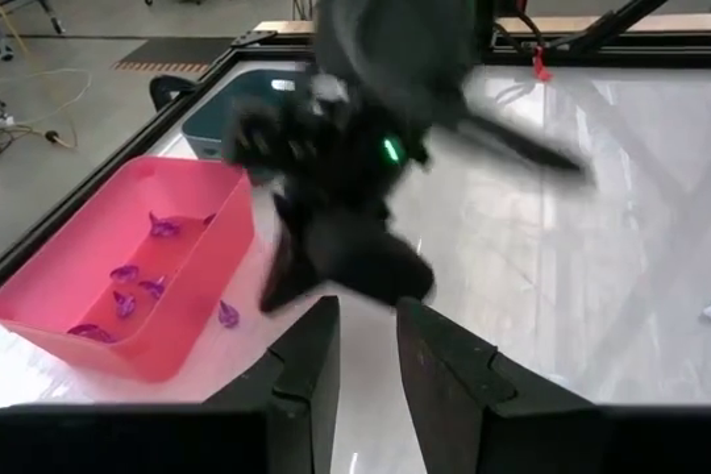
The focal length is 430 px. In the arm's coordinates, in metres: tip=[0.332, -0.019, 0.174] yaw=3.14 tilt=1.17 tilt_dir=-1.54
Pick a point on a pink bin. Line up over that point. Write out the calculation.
Pink bin: at (55, 296)
Spot straight below the gripper: below the image
Gap right in the image ≈ -0.236 m
Gap up in the image ≈ 0.144 m
Image right, in the arm's axes = (cos(yaw), sin(yaw)) = (cos(3.14), sin(3.14)) = (-1.000, 0.002)
Image up, in the arm's axes = (-sin(yaw), cos(yaw)) = (-0.002, -1.000)
Move = gap right · image right + gap up · image up = -0.236 · (-1.000, 0.002) + 0.144 · (-0.002, -1.000) = (0.236, -0.144) m
Goal = tip + move = (0.332, -0.019) + (0.236, -0.144) = (0.568, -0.163) m
Distance to move = √(0.236² + (-0.144)²) = 0.276 m
Lined up already (within 0.02 m)? 0.276 ≥ 0.02, so no
